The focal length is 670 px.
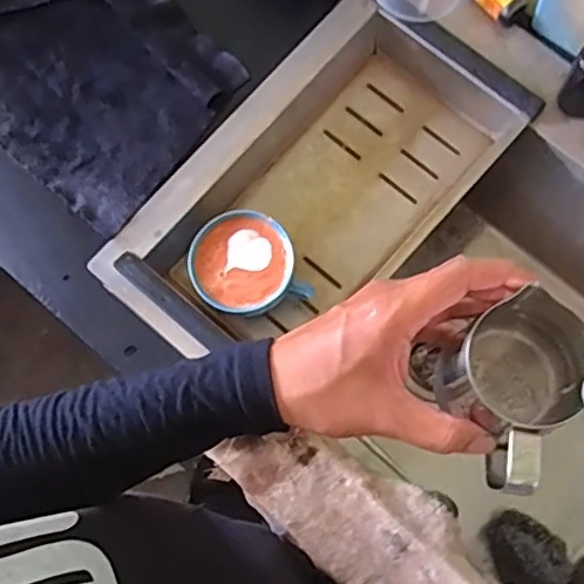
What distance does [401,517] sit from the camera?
21.87 inches

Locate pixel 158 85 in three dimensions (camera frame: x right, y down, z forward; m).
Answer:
(-0.128, -0.197, 0.685)

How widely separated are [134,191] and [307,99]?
19.4 centimetres

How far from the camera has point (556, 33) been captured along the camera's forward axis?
26.41 inches

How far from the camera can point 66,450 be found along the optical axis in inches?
14.65

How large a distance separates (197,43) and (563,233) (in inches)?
16.82

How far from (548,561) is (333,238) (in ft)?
1.306

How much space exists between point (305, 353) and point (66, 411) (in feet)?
0.461

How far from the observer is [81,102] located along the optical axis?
0.691m

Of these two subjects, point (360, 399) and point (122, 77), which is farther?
point (122, 77)

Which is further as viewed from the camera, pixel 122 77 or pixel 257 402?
pixel 122 77

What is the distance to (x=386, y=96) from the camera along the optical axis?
0.735 metres

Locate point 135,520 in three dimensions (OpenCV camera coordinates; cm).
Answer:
(-10.2, 15.0, 43.0)

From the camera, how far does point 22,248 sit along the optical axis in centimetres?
65.4

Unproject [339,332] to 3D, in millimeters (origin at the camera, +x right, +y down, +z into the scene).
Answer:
(26, 23, 365)

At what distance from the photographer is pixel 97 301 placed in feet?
2.121

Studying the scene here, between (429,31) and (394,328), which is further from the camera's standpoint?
(429,31)

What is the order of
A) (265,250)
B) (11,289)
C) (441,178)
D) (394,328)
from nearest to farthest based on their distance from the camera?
1. (394,328)
2. (265,250)
3. (441,178)
4. (11,289)

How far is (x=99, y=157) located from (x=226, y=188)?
4.94 inches

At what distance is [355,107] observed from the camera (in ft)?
2.373

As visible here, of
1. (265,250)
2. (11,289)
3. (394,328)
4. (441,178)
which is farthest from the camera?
(11,289)

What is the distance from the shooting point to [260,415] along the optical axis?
0.377 metres

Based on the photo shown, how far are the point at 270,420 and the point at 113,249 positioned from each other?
32.7cm
